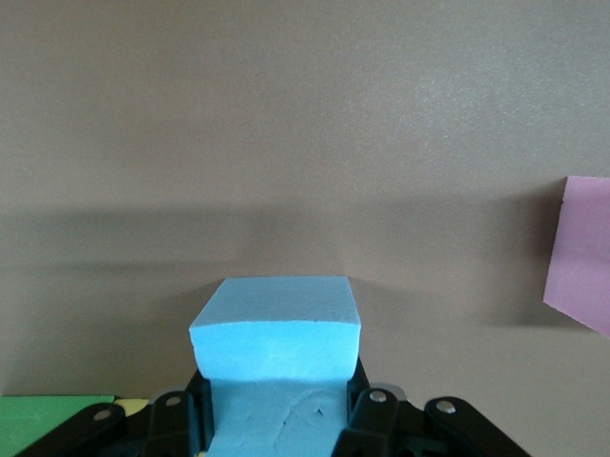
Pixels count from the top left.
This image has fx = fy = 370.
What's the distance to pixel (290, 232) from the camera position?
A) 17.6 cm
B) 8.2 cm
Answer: A) 17.6 cm
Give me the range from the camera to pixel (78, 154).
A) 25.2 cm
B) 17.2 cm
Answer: B) 17.2 cm
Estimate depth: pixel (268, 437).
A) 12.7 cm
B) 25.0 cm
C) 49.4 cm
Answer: A) 12.7 cm
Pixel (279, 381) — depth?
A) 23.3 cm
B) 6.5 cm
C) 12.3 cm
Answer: C) 12.3 cm
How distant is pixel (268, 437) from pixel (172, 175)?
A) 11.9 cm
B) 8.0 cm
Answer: A) 11.9 cm
